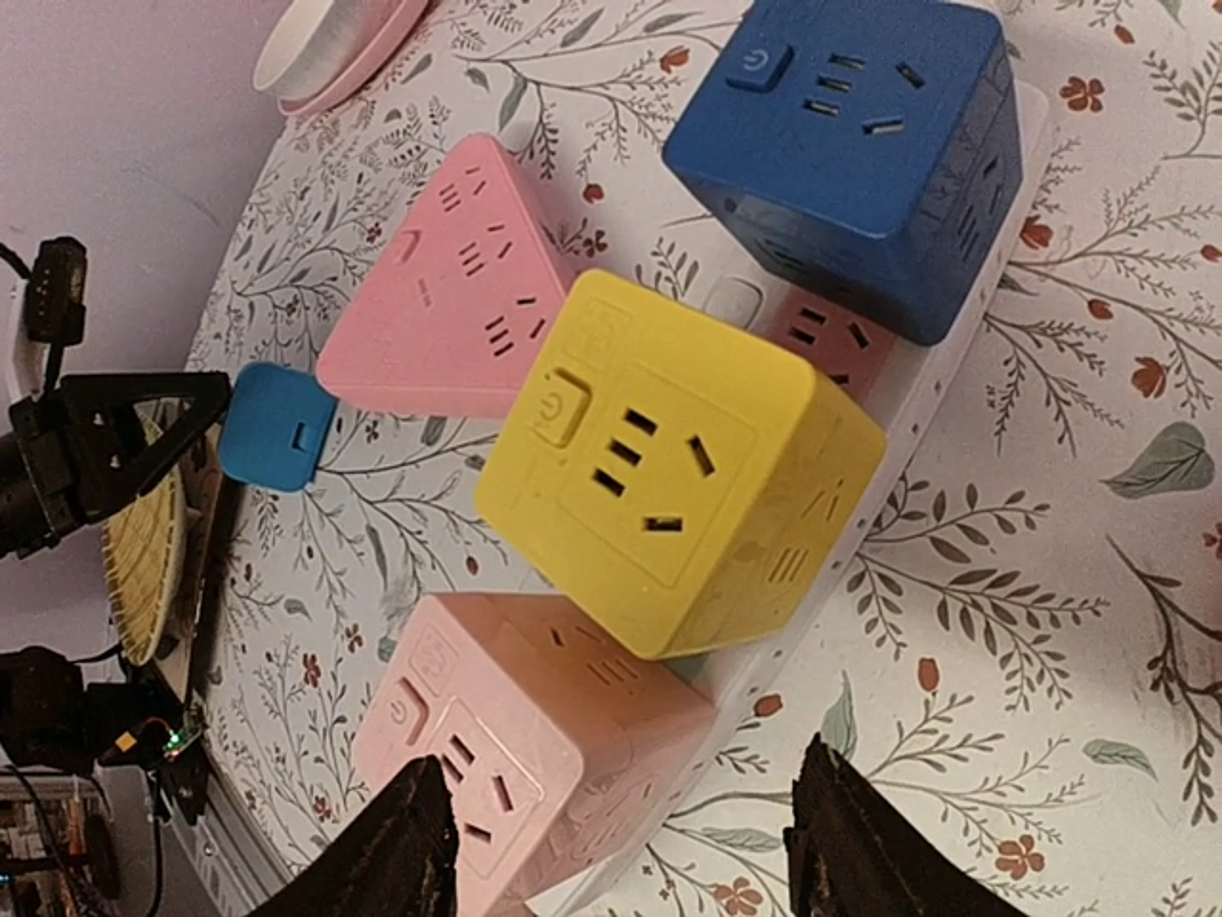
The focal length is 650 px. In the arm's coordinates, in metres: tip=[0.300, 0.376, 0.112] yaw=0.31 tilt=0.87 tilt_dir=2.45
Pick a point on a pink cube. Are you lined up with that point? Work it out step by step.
Pink cube: pixel (535, 746)
Spot straight below the gripper: (810, 704)
Error right in the image ≈ -0.028 m
Error up in the image ≈ 0.003 m
Image right, in the arm's axes = (cos(yaw), sin(yaw)) = (cos(0.31), sin(0.31)) = (0.952, 0.305)
Image up, in the arm's axes = (-sin(yaw), cos(yaw)) = (-0.305, 0.952)
Move = error right * image right + error up * image up = -0.028 * (0.952, 0.305) + 0.003 * (-0.305, 0.952) = (-0.028, -0.006) m
New position = tip + move = (0.300, 0.376) + (-0.028, -0.006) = (0.272, 0.370) m
Length of the move = sqrt((-0.028)^2 + (-0.006)^2) = 0.029 m
Lined up (within 0.02 m)? 0.029 >= 0.02, so no
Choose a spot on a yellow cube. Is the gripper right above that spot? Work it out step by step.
Yellow cube: pixel (669, 459)
Spot straight below the gripper: (810, 704)
Error right in the image ≈ 0.005 m (as if seen from straight overhead; perspective puts the point's pixel left of the landing spot)
Error up in the image ≈ 0.055 m
Image right, in the arm's axes = (cos(yaw), sin(yaw)) = (cos(0.31), sin(0.31)) = (0.952, 0.305)
Image up, in the arm's axes = (-sin(yaw), cos(yaw)) = (-0.305, 0.952)
Move = error right * image right + error up * image up = 0.005 * (0.952, 0.305) + 0.055 * (-0.305, 0.952) = (-0.012, 0.054) m
New position = tip + move = (0.300, 0.376) + (-0.012, 0.054) = (0.288, 0.430) m
Length of the move = sqrt((-0.012)^2 + 0.054^2) = 0.055 m
Lined up (within 0.02 m)? 0.055 >= 0.02, so no
